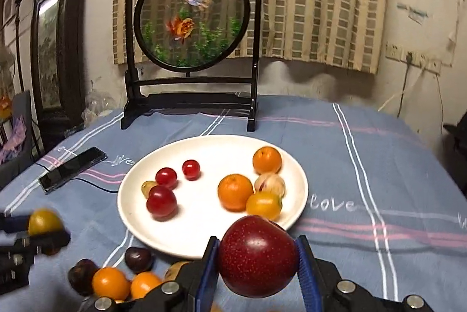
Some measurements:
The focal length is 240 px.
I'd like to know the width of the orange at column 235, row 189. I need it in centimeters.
It's about 3.9 centimeters across.

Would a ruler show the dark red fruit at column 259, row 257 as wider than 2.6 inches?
No

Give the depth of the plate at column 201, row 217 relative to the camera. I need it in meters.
The depth is 0.289 meters.

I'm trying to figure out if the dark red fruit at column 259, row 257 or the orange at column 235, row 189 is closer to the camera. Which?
Pretty sure it's the dark red fruit.

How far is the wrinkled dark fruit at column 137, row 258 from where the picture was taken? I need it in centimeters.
Somewhere near 21.2 centimeters.

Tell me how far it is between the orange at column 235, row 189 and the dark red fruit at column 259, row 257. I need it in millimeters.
approx 189 millimeters

